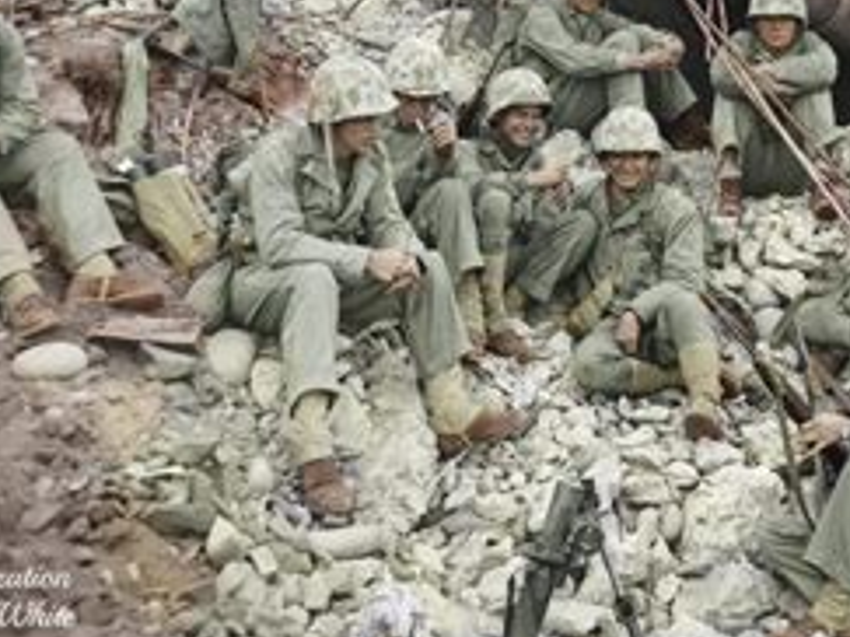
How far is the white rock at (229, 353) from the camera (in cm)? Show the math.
Opposite edges: (229, 327), (229, 386)
True size ~ 18.5 cm
Size in the image = 386 - 327 = 59 px
Focal length ~ 1890 px
Distance = focal length * true size / size in the image = 1890 * 18.5 / 59 = 592.6 cm
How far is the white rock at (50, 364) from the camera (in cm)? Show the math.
Opposite edges: (10, 361), (89, 360)
True size ~ 23.7 cm
Size in the image = sqrt((89 - 10)**2 + (361 - 360)**2) = 79 px
Distance = focal length * true size / size in the image = 1890 * 23.7 / 79 = 567.0 cm
